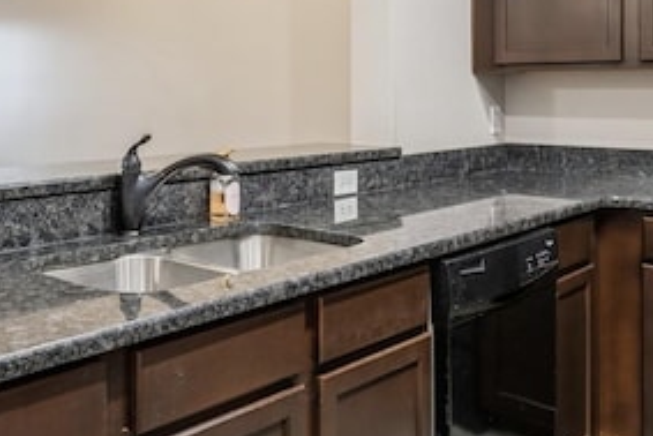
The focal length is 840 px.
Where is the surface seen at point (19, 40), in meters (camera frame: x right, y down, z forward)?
(-2.15, -1.24, 5.58)

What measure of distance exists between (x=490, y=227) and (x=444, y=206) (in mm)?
383

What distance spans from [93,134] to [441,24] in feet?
8.91

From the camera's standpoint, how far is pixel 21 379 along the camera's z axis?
44.1 inches

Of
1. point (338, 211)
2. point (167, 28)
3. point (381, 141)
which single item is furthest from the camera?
point (167, 28)

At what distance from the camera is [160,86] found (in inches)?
182

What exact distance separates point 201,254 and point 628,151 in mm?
1894

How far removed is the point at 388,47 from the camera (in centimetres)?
286

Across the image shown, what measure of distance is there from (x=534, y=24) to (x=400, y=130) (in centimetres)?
67

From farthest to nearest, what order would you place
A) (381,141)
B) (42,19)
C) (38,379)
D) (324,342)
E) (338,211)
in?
(42,19) > (381,141) > (338,211) > (324,342) > (38,379)

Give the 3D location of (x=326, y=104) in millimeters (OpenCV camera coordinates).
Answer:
(-5, -532, 3907)

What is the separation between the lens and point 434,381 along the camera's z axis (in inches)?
78.1

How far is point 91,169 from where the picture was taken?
202 cm

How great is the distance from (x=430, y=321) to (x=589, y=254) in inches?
35.0

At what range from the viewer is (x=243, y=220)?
87.1 inches

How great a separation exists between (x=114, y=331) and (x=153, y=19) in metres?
3.68

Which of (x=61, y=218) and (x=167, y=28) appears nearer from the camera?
(x=61, y=218)

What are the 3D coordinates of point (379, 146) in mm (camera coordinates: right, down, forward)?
(177, -250, 2909)

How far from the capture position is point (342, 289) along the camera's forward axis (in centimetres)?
170

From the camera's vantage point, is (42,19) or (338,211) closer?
(338,211)

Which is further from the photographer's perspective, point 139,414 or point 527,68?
point 527,68

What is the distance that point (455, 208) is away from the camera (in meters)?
2.45

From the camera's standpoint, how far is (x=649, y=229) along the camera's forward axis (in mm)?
2631
